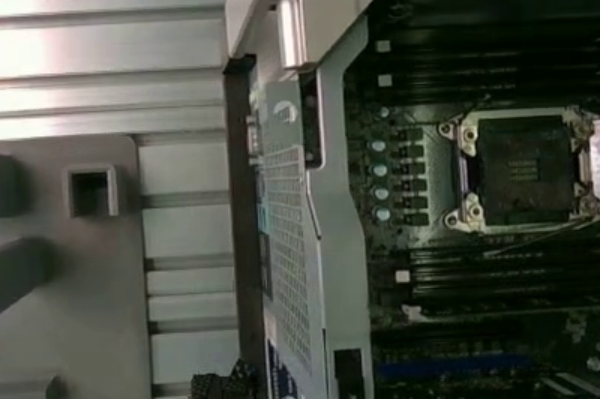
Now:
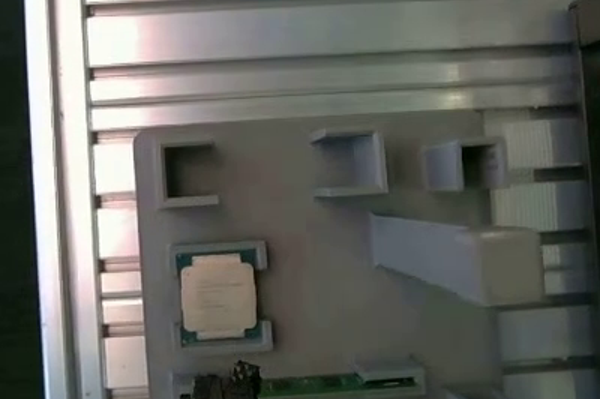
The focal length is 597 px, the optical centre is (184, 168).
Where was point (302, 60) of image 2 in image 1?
out of view
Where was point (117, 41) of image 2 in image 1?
out of view
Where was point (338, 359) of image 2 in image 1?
out of view
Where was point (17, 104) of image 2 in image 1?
out of view
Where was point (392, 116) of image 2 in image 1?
[43, 140]
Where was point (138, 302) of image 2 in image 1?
out of view
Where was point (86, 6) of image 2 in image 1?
out of view
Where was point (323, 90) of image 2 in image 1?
out of view
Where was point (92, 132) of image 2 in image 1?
out of view
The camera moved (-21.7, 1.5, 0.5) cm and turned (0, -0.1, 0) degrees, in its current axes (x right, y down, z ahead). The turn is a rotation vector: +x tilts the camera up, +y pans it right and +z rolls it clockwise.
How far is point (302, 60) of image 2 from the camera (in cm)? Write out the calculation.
Match in image 1: out of view, so can't triangulate
Estimated depth ~ 37.5 cm
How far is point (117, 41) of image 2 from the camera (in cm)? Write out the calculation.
Match in image 1: out of view, so can't triangulate
Estimated depth ~ 37.3 cm
